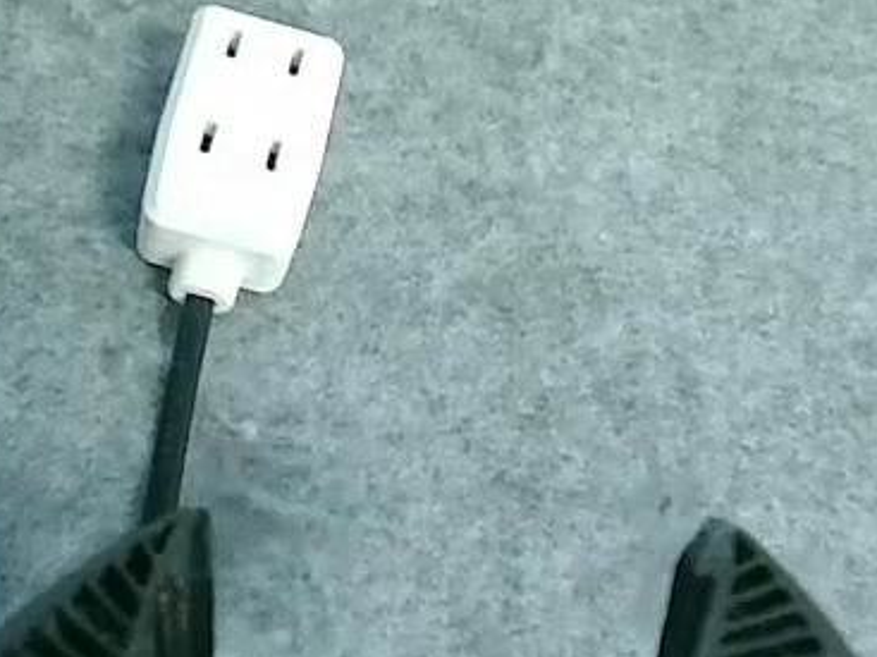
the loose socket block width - 3.1 centimeters
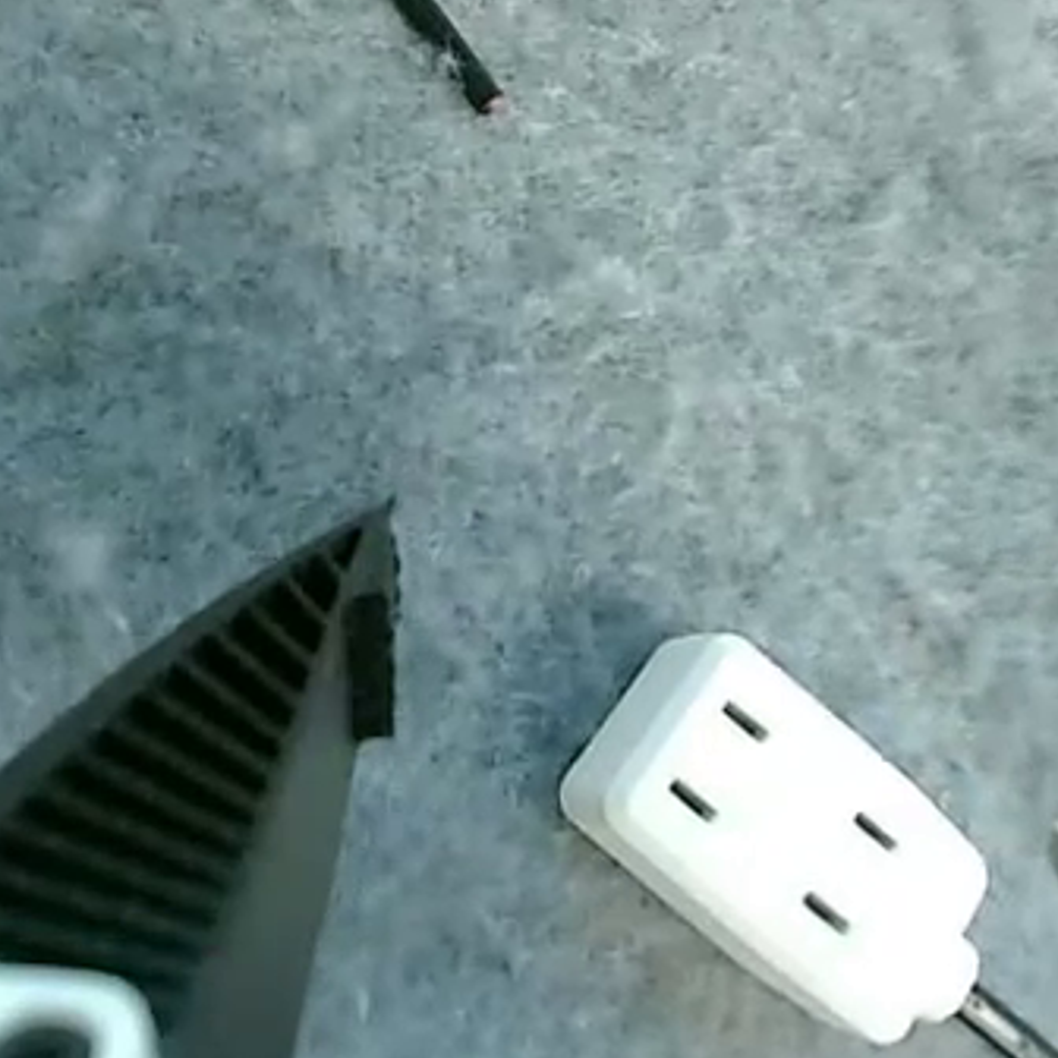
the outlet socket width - 2.3 centimeters
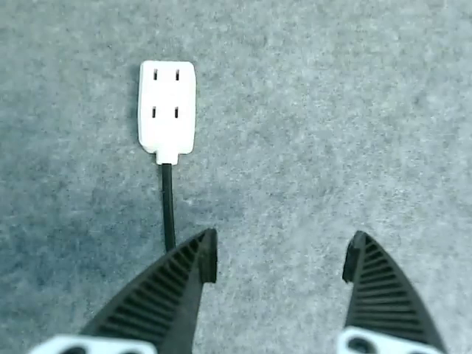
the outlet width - 3.0 centimeters
